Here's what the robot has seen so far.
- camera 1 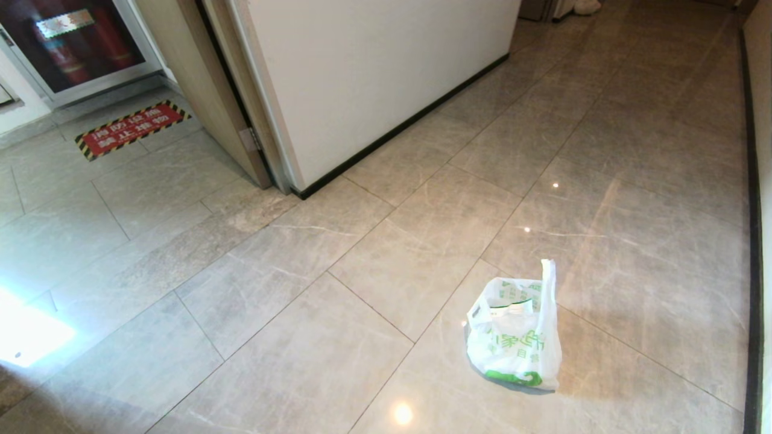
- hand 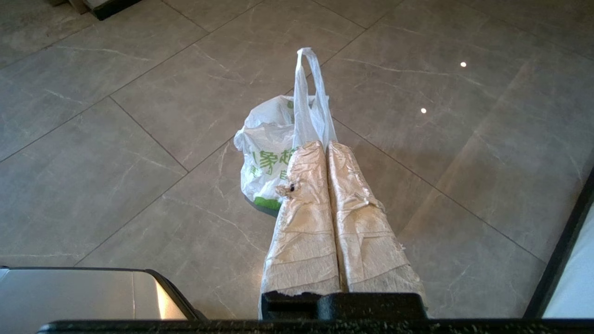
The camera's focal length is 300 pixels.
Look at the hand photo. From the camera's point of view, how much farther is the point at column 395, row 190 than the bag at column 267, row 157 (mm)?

approx. 144 millimeters

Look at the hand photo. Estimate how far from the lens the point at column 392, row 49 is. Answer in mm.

approx. 1070 millimeters

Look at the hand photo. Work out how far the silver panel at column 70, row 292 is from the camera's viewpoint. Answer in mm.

approx. 422 millimeters

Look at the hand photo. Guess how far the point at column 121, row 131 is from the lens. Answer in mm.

approx. 884 millimeters

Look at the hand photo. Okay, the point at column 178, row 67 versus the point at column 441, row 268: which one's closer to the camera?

the point at column 441, row 268

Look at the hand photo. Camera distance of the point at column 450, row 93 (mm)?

approx. 965 millimeters

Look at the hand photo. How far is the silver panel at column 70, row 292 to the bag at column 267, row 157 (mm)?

approx. 395 millimeters

